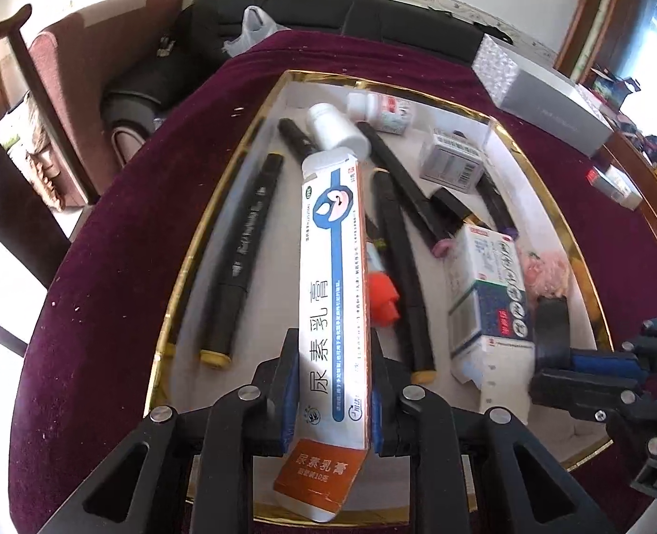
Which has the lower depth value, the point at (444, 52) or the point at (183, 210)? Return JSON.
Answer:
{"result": "point at (183, 210)"}
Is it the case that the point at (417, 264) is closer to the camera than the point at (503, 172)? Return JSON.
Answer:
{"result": true}
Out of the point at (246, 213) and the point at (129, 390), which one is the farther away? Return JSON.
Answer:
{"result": "point at (246, 213)"}
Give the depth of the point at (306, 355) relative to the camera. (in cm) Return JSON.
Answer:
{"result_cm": 9.8}
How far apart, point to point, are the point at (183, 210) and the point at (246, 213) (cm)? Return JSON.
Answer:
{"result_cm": 4.7}
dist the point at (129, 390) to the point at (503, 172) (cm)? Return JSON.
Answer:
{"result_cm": 33.1}
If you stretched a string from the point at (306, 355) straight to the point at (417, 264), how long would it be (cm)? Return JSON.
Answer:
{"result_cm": 9.5}
